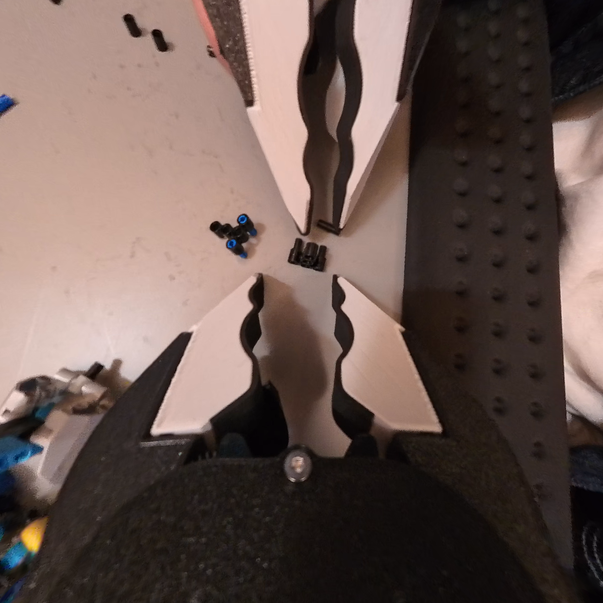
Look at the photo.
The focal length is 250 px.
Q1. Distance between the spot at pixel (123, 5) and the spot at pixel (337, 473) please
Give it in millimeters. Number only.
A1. 294

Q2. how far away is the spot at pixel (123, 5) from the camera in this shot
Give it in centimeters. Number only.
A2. 17.2

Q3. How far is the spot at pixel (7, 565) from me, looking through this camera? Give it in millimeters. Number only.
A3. 109

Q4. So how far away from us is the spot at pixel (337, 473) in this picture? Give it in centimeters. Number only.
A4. 5.0

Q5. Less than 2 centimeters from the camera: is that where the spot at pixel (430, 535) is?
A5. no

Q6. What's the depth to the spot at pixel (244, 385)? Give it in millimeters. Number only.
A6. 73

